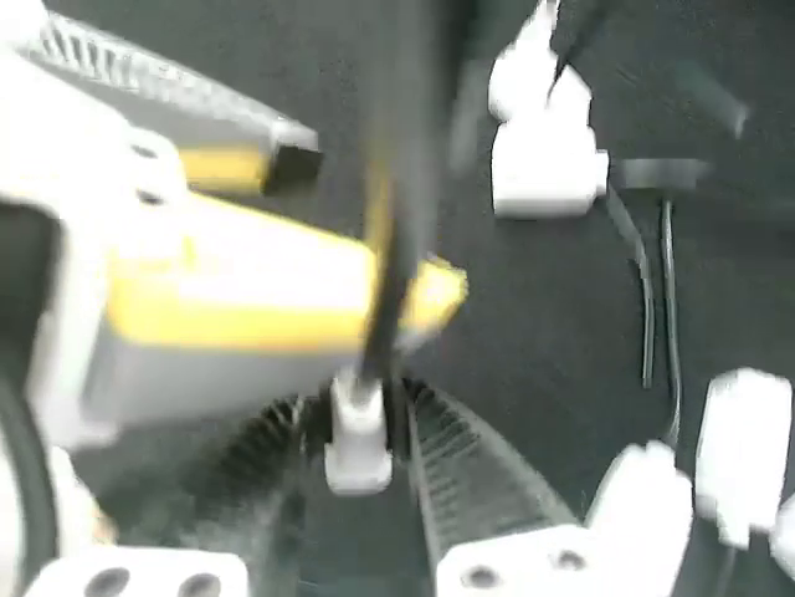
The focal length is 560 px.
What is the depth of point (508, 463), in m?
0.097
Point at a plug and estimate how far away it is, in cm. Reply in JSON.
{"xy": [743, 440], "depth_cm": 23.5}
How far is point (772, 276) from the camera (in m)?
0.269
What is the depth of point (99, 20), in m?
0.336
